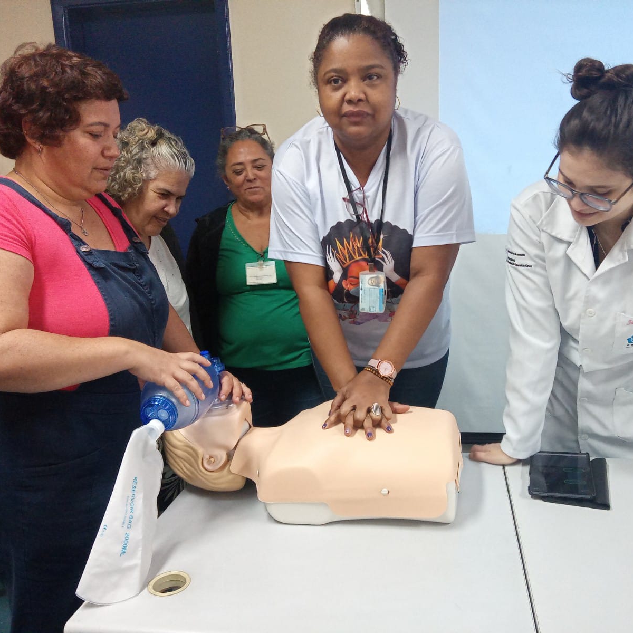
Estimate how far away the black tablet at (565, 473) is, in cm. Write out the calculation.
Edges: (529, 476), (592, 476)
Actual size ≈ 13.9 cm
Apparent size = 592 - 529 = 63 px
Focal length ≈ 570 px
Depth = focal length * actual size / apparent size = 570 * 13.9 / 63 = 125.8 cm
